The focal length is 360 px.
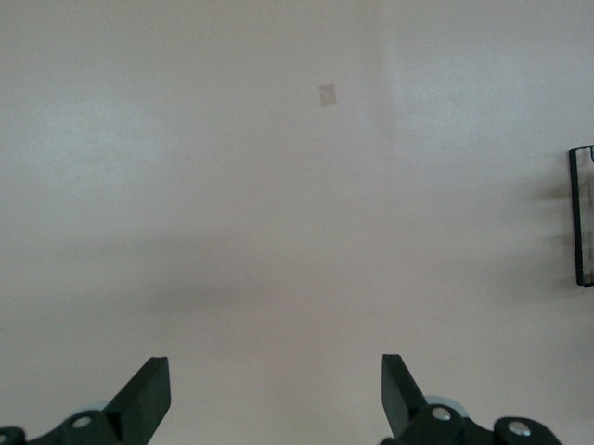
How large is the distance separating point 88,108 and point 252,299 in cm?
39.4

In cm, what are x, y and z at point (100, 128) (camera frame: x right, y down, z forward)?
(-30.8, -15.2, 55.2)

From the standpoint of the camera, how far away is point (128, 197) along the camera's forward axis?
1.867 feet

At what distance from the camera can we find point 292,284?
58.9 cm

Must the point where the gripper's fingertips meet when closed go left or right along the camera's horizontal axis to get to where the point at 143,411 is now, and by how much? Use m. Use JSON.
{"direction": "left", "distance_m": 0.045}

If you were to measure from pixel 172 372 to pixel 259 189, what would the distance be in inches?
13.80

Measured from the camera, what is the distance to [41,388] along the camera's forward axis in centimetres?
62.4

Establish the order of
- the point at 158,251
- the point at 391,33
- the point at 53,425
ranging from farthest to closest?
the point at 53,425 → the point at 158,251 → the point at 391,33

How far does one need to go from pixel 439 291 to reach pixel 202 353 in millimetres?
410

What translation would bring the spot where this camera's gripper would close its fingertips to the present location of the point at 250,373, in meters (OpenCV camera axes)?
(-0.075, 0.190, 0.451)

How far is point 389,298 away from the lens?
59.1 centimetres

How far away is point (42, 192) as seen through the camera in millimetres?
569

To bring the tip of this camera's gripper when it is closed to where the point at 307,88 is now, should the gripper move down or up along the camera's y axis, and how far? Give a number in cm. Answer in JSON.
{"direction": "up", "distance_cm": 27.0}

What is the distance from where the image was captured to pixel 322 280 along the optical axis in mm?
587

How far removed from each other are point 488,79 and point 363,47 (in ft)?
0.64

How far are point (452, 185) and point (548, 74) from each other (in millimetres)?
211

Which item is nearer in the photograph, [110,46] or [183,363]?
[110,46]

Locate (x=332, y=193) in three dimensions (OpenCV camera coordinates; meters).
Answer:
(0.051, -0.052, 0.564)

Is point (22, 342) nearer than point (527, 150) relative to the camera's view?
No

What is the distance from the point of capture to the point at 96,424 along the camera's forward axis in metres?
0.10

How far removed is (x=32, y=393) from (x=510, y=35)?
38.20 inches

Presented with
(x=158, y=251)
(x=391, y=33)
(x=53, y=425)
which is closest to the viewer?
(x=391, y=33)

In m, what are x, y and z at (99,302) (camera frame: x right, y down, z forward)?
(-0.335, 0.128, 0.598)

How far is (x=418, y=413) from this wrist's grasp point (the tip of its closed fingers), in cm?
7.3

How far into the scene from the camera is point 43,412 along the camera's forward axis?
631mm

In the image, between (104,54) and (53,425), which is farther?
(53,425)

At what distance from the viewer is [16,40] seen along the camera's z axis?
533 millimetres
